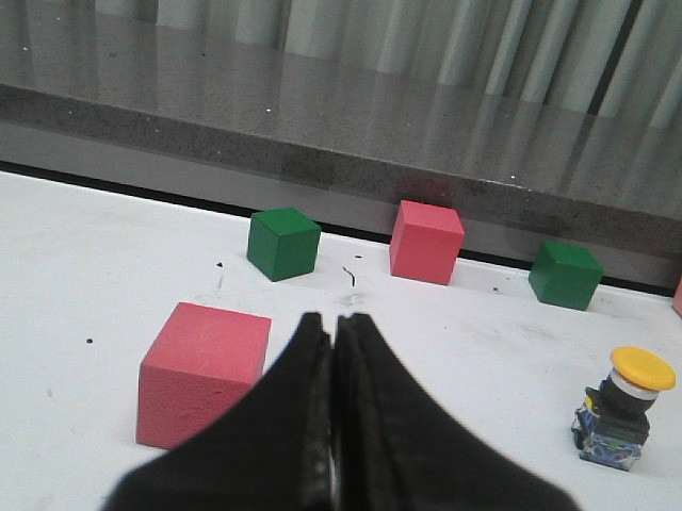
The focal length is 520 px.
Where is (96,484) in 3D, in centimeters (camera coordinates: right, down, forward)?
(-12.8, 13.2, 27.5)

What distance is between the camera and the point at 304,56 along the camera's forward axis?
110.3 centimetres

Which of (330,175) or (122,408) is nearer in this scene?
(122,408)

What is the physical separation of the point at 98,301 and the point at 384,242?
0.307 metres

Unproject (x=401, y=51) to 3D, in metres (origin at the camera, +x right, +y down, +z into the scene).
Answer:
(0.127, -0.385, 1.119)

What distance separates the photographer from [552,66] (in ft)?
3.661

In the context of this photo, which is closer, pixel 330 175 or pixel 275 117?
pixel 330 175

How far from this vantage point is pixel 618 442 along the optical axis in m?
0.343

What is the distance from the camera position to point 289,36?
3.669 feet

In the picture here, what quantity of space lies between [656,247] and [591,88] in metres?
0.650

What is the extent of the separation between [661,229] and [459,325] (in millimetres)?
267

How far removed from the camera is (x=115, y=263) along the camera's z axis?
46.0 cm

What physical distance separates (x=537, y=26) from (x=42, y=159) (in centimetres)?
96.3

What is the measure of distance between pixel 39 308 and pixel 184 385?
182 millimetres

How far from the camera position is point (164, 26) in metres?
1.120

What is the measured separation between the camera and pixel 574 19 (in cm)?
108.1

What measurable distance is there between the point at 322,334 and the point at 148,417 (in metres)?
0.219

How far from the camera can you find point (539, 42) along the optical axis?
1.100 meters

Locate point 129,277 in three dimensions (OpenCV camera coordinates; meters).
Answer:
(-0.180, 0.039, 0.446)

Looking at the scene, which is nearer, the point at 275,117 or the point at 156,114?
the point at 156,114

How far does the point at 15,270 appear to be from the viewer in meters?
0.425

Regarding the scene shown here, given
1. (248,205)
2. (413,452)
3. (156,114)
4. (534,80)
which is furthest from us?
(534,80)

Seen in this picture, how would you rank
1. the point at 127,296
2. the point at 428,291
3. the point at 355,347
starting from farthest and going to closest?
1. the point at 428,291
2. the point at 127,296
3. the point at 355,347
